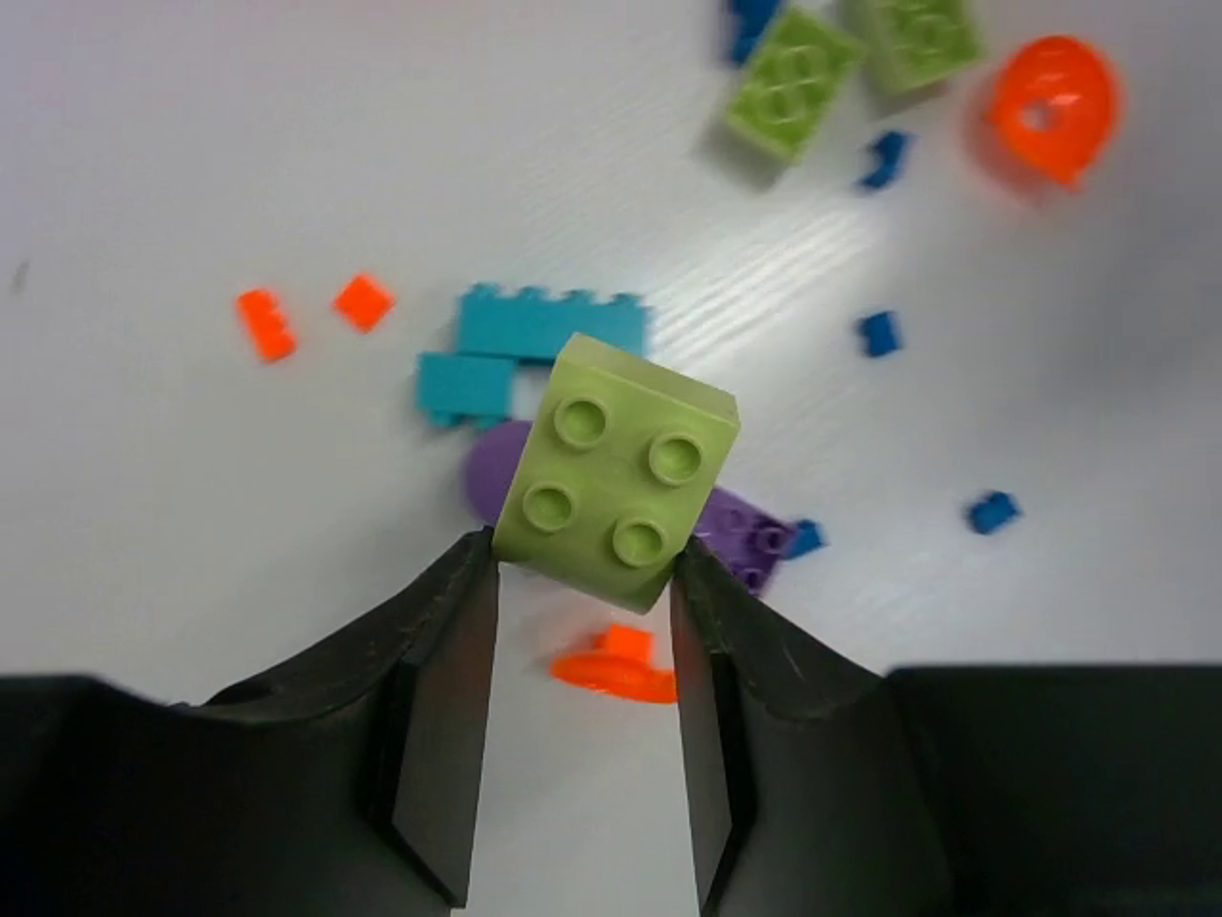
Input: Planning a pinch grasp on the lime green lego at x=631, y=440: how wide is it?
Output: Around 3.1 cm.
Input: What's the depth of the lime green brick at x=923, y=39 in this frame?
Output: Around 26.3 cm.
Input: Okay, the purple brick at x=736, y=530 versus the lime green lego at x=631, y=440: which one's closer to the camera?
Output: The lime green lego.
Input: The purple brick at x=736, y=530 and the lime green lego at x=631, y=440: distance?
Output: Around 14.9 cm.
